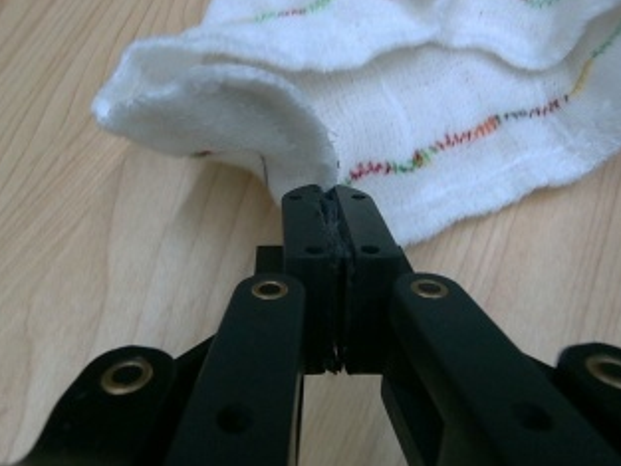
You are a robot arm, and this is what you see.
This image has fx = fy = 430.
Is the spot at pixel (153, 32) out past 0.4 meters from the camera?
no
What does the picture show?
A black gripper with its jaws closed is at the edge of a white cloth with colourful stitching on a wooden surface.
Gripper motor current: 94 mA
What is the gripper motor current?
The gripper motor current is 94 mA.
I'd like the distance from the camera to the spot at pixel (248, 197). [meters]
about 0.138 meters
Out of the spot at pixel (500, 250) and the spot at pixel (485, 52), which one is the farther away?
the spot at pixel (485, 52)
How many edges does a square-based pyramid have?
Eight edges
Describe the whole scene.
A white cloth with lines of multicoloured stitching lies loosely folded on a light wood-grain surface. A black two-jawed gripper reaches in from the bottom of the view, with its closed tips at the cloth's edge.
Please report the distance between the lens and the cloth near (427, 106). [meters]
about 0.147 meters
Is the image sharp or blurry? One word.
Blurry
